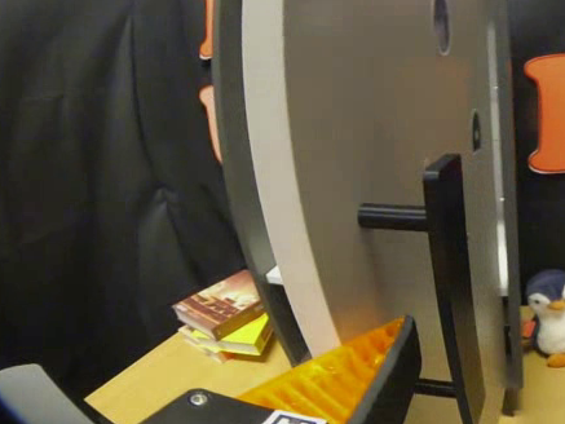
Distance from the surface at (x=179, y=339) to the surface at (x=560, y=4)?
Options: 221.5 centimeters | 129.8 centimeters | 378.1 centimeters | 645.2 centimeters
129.8 centimeters
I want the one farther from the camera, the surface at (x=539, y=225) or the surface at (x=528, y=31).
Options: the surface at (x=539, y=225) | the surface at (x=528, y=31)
the surface at (x=539, y=225)
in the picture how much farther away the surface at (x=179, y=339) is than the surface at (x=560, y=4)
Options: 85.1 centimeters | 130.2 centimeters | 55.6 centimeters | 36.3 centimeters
36.3 centimeters
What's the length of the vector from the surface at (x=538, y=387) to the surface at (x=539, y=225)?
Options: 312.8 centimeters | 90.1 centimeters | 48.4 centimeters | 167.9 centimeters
48.4 centimeters
